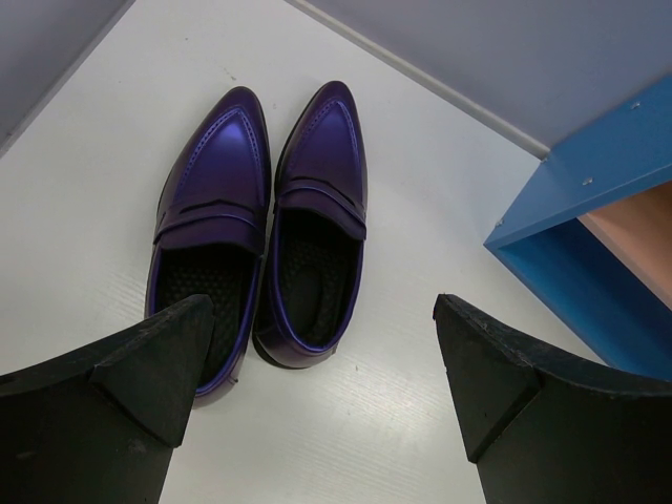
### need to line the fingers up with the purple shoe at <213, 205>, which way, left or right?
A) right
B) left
B

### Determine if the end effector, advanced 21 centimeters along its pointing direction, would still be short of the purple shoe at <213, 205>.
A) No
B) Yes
A

